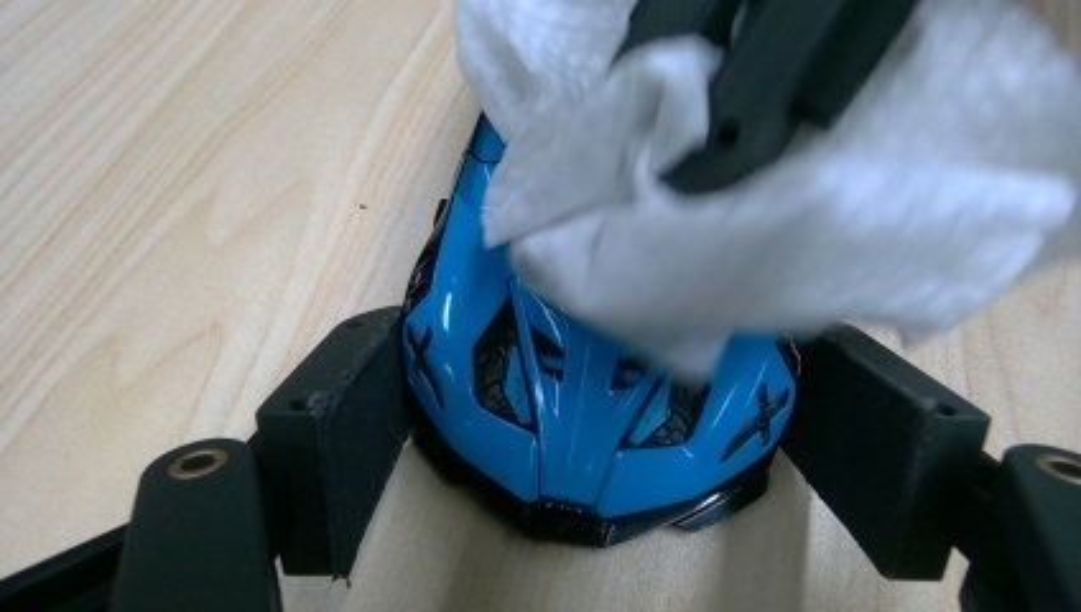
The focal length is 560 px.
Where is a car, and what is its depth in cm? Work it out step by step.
Pixel: (610, 452)
Edge pixels: (420, 262), (748, 504)
Size in the image = sqrt((748 - 420)^2 + (504 - 262)^2) = 408 px
Real size ≈ 6.9 cm
Distance = focal length * real size / size in the image = 560 * 6.9 / 408 = 9.5 cm
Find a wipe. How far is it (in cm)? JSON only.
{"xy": [911, 207], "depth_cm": 5.8}
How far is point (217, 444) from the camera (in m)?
0.06
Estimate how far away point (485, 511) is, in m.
0.10
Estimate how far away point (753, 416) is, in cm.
7.9
